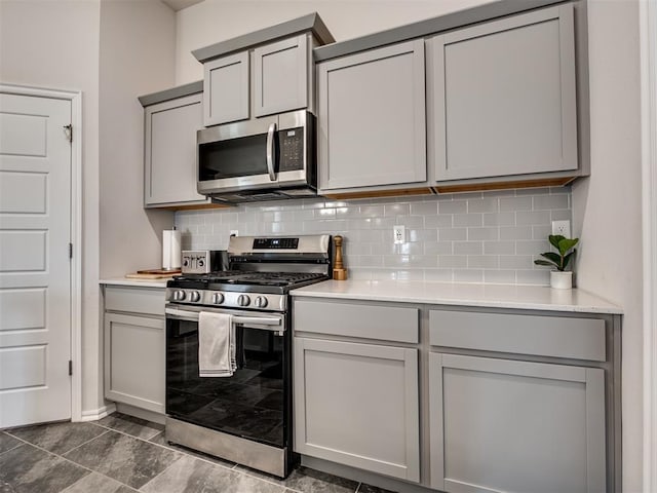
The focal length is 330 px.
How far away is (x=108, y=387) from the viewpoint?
88.6 inches

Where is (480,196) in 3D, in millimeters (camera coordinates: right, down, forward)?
(870, -284, 1899)

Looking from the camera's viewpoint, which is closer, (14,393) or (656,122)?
(656,122)

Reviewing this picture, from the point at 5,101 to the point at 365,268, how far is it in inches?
99.0

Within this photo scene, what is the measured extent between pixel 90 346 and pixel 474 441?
7.83ft

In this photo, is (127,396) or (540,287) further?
(127,396)

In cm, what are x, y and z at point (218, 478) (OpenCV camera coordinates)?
(-54, 114, 164)

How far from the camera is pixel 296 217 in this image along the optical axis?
7.75 ft

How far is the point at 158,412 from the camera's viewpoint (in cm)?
208

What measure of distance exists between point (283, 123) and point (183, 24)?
1819 mm

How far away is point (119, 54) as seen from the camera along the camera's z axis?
7.95 ft

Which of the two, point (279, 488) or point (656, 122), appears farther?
point (279, 488)

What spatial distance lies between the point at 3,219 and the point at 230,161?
1.46 m

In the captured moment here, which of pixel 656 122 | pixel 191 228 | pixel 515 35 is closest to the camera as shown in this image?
pixel 656 122

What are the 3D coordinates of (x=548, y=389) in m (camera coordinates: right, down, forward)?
(0.81, 0.53, 1.23)

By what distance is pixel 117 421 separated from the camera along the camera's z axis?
220 cm

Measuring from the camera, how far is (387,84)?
1775 mm

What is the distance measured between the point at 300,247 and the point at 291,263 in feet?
0.45

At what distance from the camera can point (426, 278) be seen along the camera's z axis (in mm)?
2010

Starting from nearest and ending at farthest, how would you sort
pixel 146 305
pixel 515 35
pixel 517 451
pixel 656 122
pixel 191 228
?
pixel 656 122 → pixel 517 451 → pixel 515 35 → pixel 146 305 → pixel 191 228

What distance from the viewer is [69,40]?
2246 mm

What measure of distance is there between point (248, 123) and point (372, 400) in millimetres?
1685

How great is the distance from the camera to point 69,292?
221 centimetres
